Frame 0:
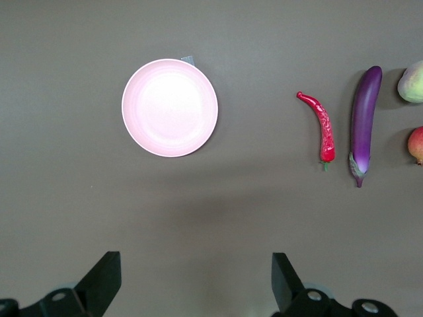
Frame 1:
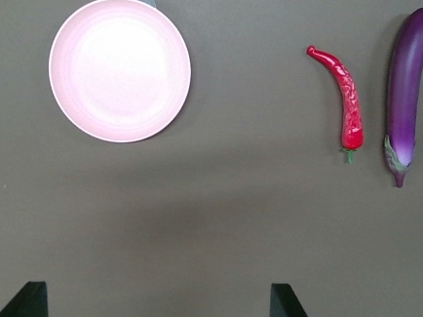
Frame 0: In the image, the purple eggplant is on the right.
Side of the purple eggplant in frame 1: right.
